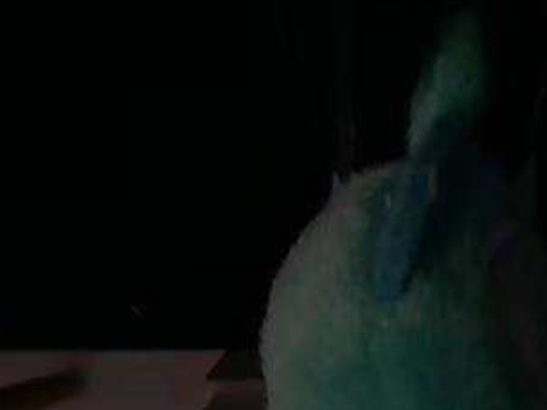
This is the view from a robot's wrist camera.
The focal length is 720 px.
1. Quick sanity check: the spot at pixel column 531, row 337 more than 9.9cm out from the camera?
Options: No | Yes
No
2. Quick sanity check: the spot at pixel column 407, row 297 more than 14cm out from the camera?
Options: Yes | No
No
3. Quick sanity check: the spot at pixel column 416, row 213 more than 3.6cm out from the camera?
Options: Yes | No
Yes
